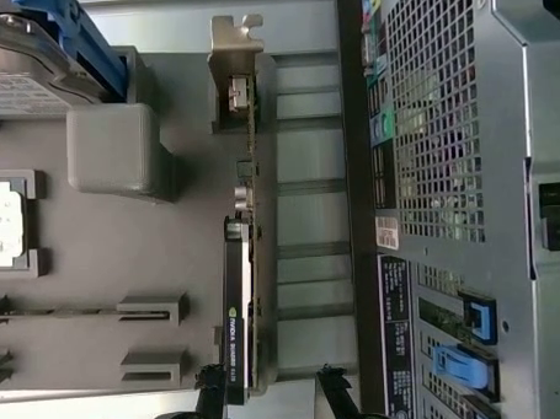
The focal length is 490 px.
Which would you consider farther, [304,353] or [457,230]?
[304,353]

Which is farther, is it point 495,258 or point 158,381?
point 158,381

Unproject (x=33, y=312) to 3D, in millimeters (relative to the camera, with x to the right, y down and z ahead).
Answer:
(-148, 62, 277)

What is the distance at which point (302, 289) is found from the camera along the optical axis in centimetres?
30.9

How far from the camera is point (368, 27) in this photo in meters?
0.283

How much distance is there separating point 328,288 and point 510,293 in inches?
6.36

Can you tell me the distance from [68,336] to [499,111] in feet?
0.861

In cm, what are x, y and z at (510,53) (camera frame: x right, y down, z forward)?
(6.8, -4.6, 15.0)

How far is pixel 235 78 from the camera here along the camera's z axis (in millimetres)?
220

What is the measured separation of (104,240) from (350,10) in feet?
0.659

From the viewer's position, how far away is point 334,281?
0.311m

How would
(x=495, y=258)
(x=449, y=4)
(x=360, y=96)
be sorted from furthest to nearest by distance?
(x=360, y=96)
(x=449, y=4)
(x=495, y=258)

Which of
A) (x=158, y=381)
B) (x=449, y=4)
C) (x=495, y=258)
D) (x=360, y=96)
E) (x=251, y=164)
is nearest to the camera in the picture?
(x=495, y=258)

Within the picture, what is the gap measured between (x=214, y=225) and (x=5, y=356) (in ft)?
0.502

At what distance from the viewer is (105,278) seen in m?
0.291

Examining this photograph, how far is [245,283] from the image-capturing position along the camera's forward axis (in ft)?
0.738

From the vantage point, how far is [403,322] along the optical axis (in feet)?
0.967

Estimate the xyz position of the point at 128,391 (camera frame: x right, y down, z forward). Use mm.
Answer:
(-98, 118, 299)

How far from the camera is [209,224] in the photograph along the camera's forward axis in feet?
0.976

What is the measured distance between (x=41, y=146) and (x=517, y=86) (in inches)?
10.08

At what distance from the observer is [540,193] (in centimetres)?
14.6

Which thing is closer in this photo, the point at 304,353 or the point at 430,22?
the point at 430,22
